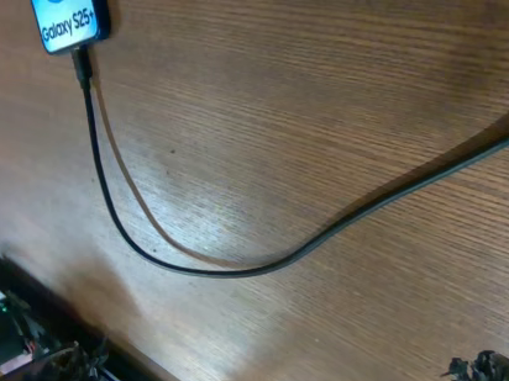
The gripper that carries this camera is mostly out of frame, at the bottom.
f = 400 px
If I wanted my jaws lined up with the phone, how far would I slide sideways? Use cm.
left 13.9

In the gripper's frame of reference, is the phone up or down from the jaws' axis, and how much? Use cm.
up 8.1

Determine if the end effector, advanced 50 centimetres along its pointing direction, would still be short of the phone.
No

